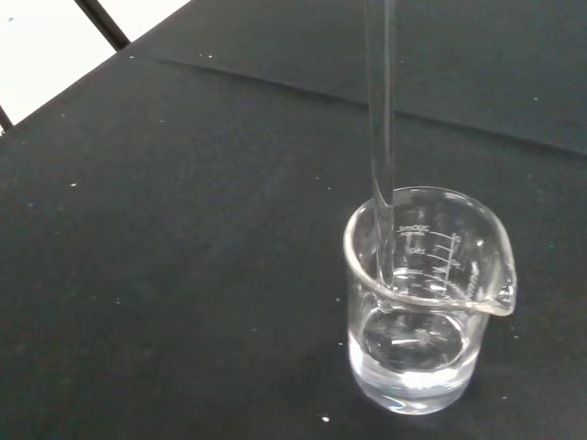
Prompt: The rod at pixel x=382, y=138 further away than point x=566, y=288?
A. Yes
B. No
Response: A. Yes

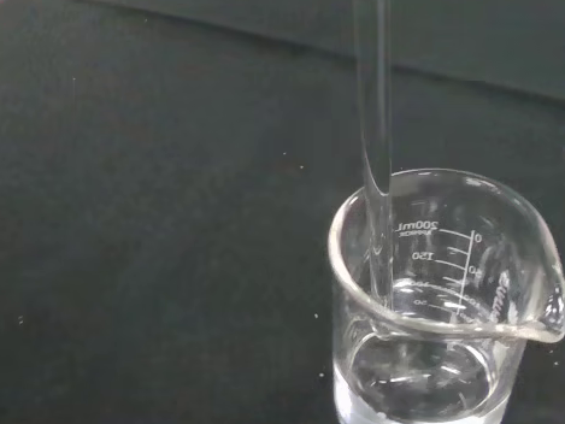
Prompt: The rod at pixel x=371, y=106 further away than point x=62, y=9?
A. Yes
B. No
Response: B. No

